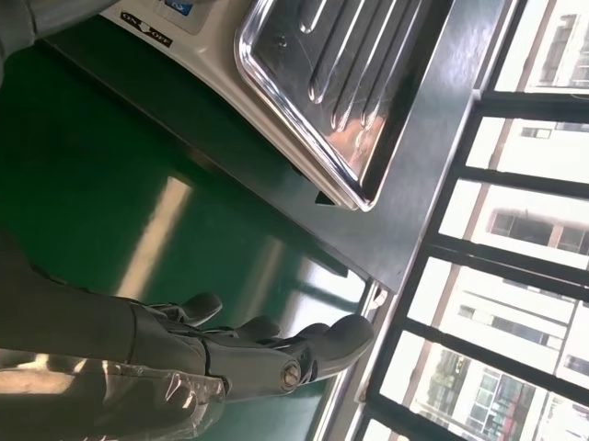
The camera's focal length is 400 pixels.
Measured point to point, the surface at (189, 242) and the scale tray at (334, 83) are 18 cm apart.
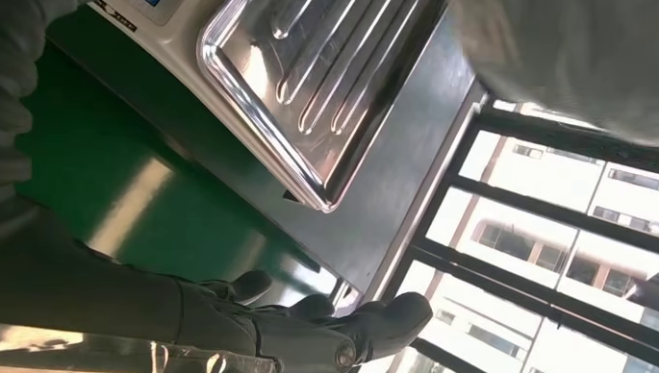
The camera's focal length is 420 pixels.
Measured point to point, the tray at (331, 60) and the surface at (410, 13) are 14 cm apart.
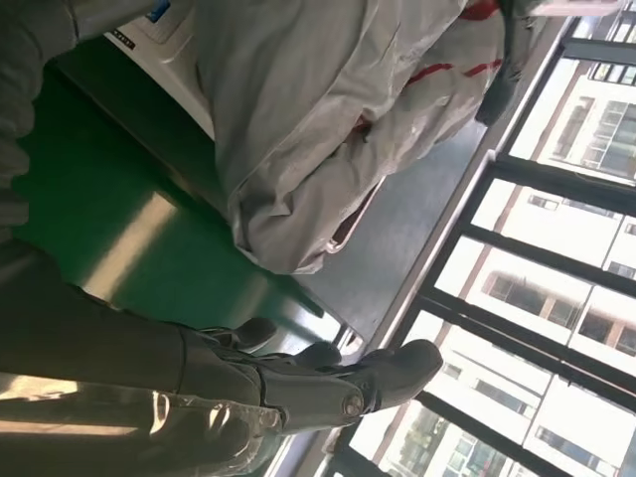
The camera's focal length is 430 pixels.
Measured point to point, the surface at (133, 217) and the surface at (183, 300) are 10 cm apart.
